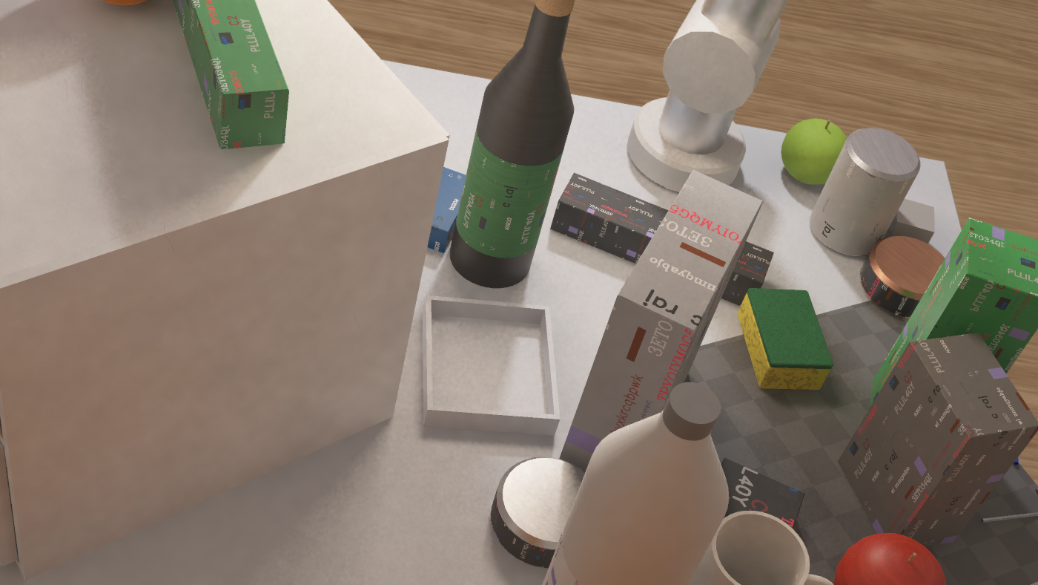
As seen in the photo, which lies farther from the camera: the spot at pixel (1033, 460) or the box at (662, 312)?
The spot at pixel (1033, 460)
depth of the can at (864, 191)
131.4 centimetres
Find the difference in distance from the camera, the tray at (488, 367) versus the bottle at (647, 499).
37.7 centimetres
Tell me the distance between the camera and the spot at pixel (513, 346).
120.8 centimetres
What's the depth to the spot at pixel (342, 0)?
297.0 centimetres
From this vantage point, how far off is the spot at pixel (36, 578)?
97.9 centimetres
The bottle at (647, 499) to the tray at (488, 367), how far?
39.4 centimetres
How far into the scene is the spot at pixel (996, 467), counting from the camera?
107.2 centimetres
